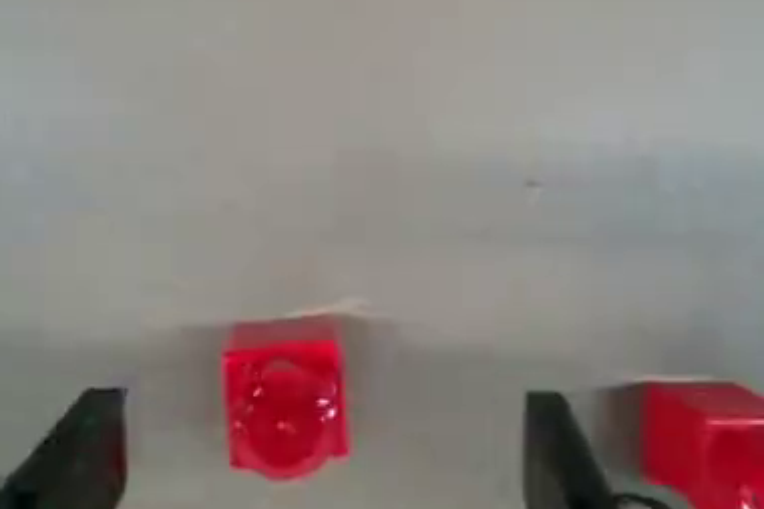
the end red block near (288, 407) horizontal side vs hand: Left.
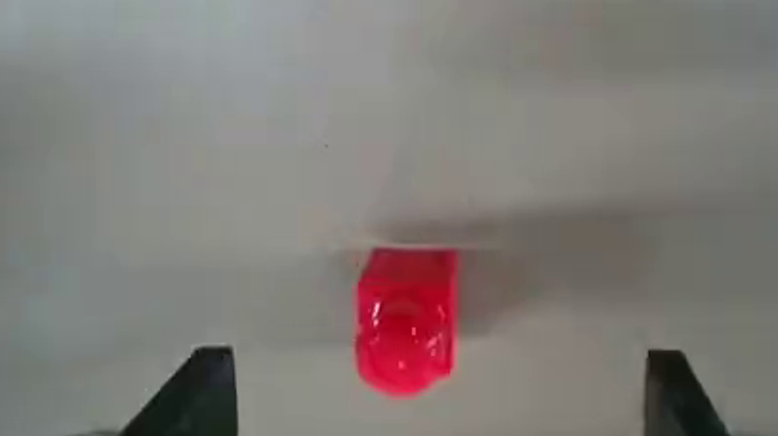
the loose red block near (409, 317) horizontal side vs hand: Left.
